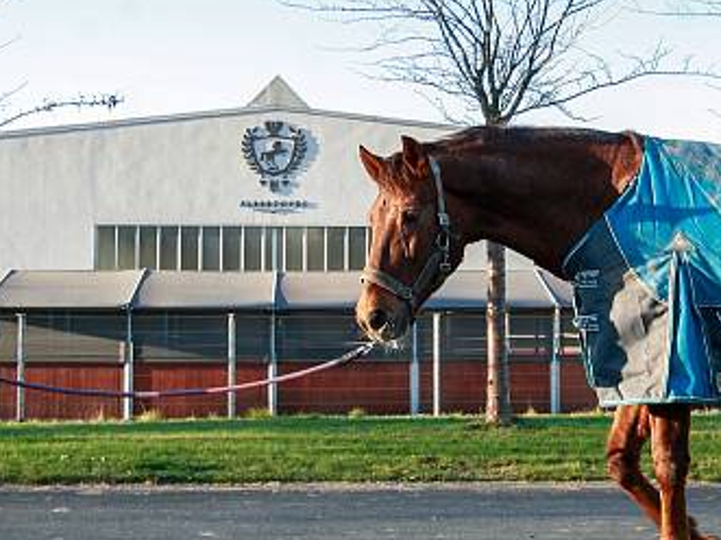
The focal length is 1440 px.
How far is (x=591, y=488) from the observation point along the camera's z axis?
10985 mm

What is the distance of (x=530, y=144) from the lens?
622cm

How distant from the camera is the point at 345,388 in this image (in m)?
29.2

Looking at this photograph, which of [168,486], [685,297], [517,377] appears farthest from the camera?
[517,377]

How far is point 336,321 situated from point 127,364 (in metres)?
4.54

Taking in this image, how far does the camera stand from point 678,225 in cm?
588

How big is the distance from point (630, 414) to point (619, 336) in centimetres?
51

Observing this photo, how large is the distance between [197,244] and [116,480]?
2849 centimetres

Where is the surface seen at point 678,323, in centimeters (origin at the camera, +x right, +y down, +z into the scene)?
(127, 21, 571)

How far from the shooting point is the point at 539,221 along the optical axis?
6156 millimetres

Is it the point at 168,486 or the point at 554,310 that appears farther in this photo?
the point at 554,310

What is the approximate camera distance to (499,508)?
971cm

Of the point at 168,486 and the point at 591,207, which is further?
the point at 168,486

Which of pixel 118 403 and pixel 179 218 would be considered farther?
pixel 179 218

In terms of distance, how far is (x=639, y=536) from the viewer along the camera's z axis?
819 cm

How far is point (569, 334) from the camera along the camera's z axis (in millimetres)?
31876

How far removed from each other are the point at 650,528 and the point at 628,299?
309cm

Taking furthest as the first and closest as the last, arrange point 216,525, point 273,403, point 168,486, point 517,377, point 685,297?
point 517,377, point 273,403, point 168,486, point 216,525, point 685,297

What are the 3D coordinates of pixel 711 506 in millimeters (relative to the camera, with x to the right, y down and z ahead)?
(2368, 1594, 9686)

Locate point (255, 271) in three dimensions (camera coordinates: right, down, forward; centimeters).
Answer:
(-284, 2, 3934)

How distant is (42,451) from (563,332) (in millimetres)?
19785

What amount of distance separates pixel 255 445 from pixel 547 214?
858 cm

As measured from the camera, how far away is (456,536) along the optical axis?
27.1 feet
